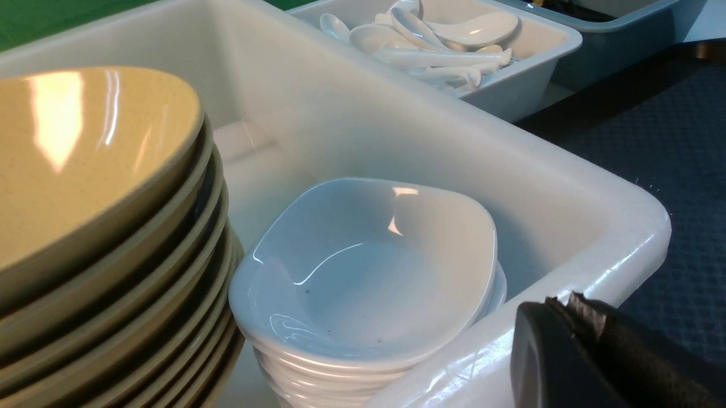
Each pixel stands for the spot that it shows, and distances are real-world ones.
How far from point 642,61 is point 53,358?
63.1cm

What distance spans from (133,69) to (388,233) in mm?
168

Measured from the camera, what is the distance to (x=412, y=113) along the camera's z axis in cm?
32.3

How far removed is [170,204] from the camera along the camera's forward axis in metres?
0.19

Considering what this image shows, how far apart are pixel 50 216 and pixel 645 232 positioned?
0.31 metres

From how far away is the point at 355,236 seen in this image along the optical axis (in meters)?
0.30

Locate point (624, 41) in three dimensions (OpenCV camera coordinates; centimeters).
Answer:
(25.8, -16.8, 51.1)

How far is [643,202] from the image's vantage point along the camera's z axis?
0.23m

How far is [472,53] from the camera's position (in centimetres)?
50.2

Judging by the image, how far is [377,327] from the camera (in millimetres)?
247

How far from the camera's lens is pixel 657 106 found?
540mm

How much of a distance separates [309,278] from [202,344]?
6.5cm

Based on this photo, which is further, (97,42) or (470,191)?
(97,42)

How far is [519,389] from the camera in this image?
112mm

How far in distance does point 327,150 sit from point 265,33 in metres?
0.12

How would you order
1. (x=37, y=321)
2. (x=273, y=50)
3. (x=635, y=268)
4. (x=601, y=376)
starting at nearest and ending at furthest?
(x=601, y=376) → (x=37, y=321) → (x=635, y=268) → (x=273, y=50)

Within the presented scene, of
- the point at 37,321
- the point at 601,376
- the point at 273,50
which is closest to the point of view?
the point at 601,376

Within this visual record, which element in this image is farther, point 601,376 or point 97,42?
point 97,42

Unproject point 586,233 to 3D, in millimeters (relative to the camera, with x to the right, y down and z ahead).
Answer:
(105, 11, 243)

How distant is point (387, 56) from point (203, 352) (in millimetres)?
360

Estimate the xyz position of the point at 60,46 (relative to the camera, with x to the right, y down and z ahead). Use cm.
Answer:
(-27.9, -15.1, 47.3)

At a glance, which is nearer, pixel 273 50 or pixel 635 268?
pixel 635 268

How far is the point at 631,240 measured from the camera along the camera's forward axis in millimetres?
215
